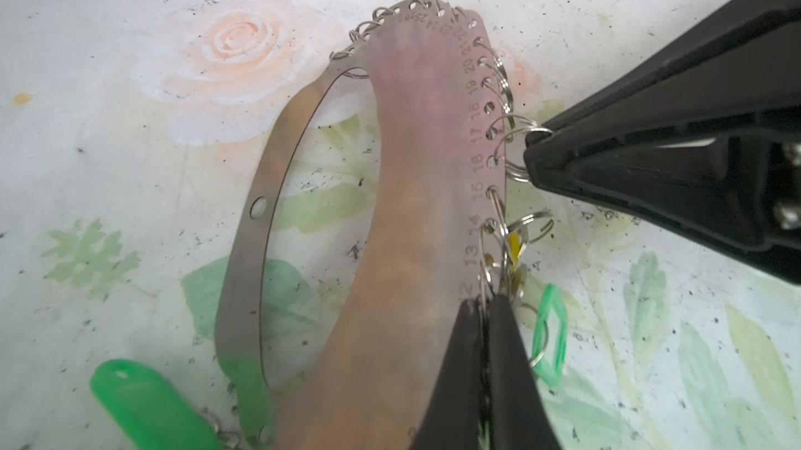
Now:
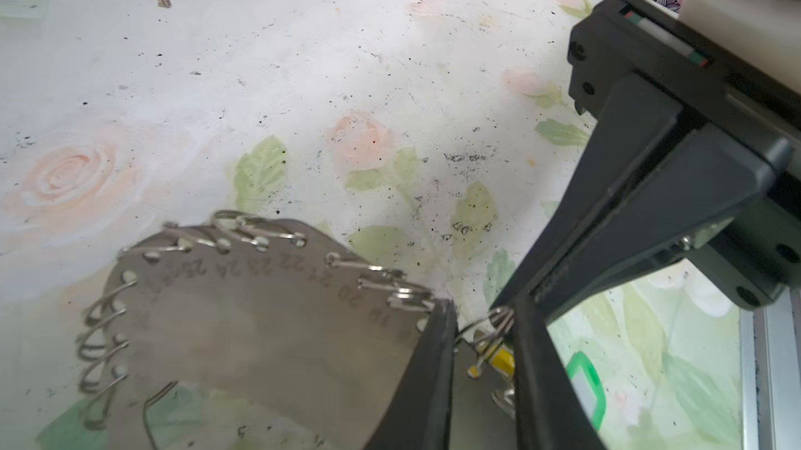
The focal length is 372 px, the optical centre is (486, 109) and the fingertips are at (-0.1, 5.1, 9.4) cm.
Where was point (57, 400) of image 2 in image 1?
[202, 250]
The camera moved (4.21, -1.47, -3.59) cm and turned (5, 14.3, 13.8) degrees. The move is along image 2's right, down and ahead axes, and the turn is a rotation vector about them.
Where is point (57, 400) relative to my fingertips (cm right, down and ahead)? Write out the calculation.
In image 1: (202, 250)
Lens distortion: small, but non-square pixels can throw off triangulation
Depth by eye: about 14.9 cm
Right of the camera: about -17.2 cm
Down from the camera: about 11.0 cm
From the fingertips = (right, down, depth) - fingertips = (-17.2, 11.0, 14.9) - (-0.1, 5.1, 9.4) = (-17.1, 5.9, 5.5) cm
Between the fingers? no
